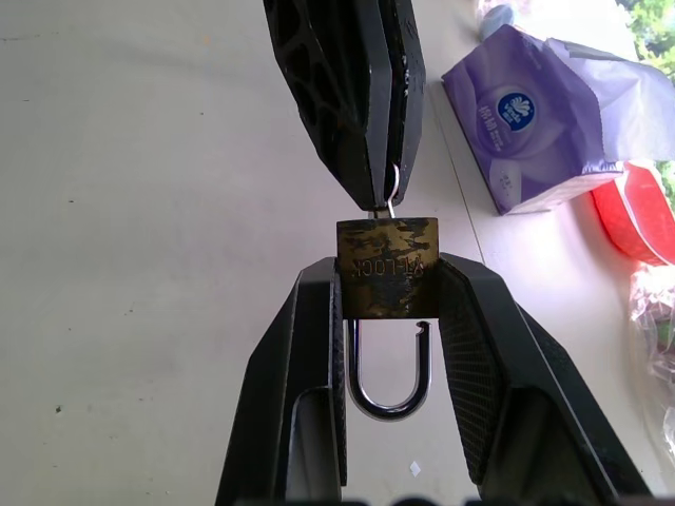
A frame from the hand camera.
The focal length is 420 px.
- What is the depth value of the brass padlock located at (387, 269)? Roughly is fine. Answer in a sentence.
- It's about 9 cm away.
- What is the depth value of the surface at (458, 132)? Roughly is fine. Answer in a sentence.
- It's about 30 cm away.
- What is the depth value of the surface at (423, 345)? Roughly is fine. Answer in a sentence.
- It's about 10 cm away.
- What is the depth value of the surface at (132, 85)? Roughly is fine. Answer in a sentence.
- It's about 17 cm away.
